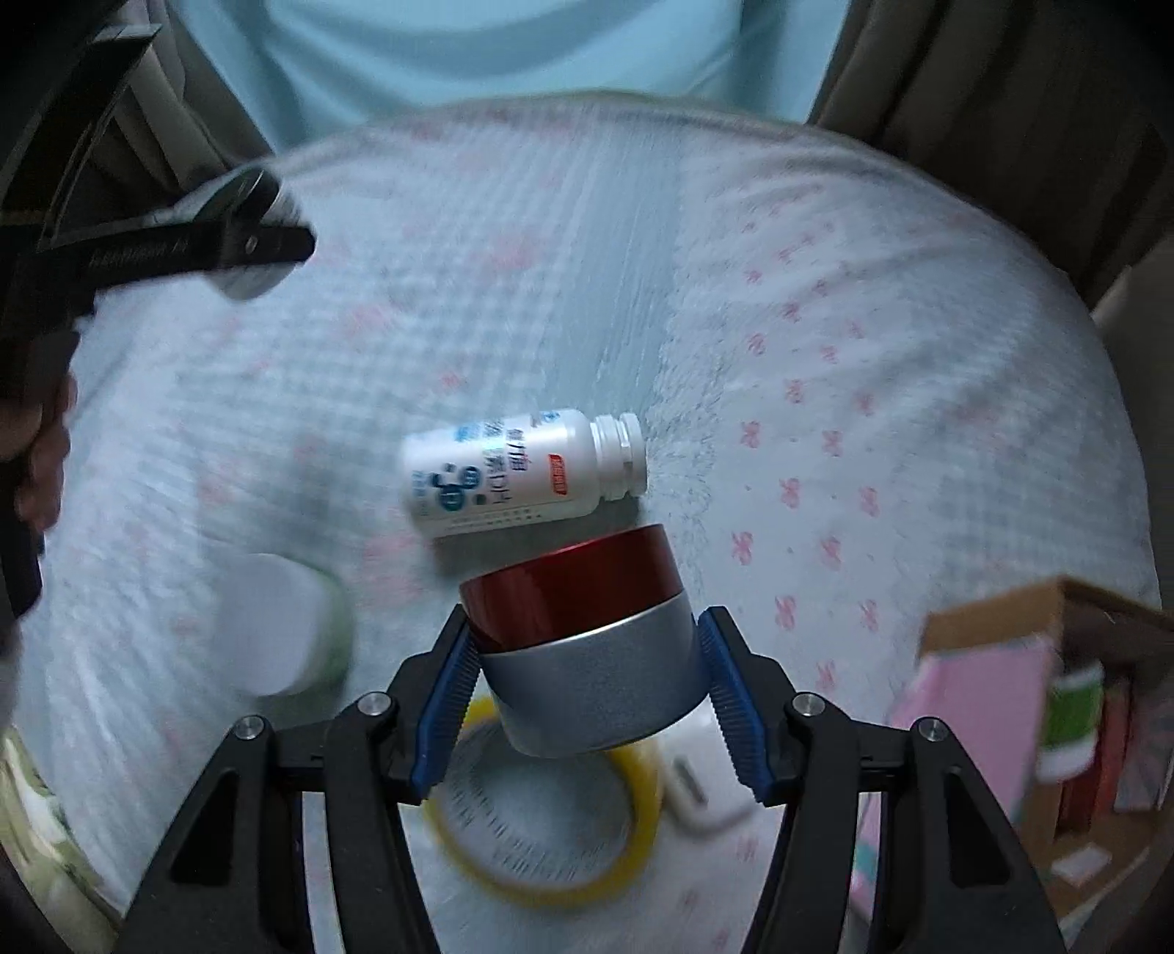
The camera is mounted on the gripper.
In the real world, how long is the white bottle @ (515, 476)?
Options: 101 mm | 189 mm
101 mm
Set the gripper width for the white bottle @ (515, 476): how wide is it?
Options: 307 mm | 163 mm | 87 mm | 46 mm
46 mm
